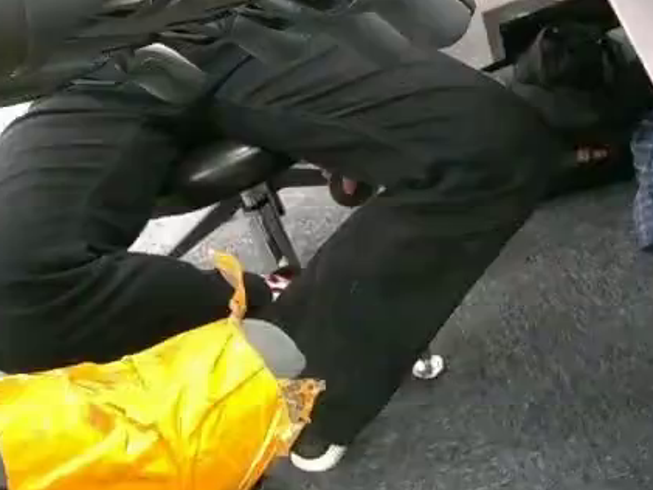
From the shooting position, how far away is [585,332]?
0.938 m

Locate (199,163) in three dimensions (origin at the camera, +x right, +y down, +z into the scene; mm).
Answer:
(-154, -97, 788)

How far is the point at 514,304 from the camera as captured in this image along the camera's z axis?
41.20 inches

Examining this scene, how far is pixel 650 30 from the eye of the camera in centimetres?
85.9

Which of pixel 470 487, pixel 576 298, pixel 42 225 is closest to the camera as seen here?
pixel 42 225

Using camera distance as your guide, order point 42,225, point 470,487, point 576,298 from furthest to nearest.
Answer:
point 576,298
point 470,487
point 42,225

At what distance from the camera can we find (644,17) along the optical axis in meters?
0.853

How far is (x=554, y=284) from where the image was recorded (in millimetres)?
1050

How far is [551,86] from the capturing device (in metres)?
1.126

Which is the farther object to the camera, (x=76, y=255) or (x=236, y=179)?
(x=236, y=179)

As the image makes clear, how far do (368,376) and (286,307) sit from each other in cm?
11.6

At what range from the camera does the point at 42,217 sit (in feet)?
2.059

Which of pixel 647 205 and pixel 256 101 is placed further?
pixel 647 205

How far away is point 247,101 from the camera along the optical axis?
735 mm

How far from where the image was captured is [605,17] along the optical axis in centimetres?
120.7

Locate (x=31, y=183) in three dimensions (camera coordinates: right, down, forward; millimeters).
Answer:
(-295, -61, 643)

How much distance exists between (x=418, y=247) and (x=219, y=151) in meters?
0.278

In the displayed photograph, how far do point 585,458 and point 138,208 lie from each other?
571 mm

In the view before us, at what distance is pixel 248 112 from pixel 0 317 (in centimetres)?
33.7

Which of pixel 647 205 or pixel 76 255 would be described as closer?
pixel 76 255

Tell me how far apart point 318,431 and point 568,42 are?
77.2cm

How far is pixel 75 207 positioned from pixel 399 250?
0.326 meters

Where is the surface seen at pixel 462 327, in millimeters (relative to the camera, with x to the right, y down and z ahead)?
(207, 129, 1042)
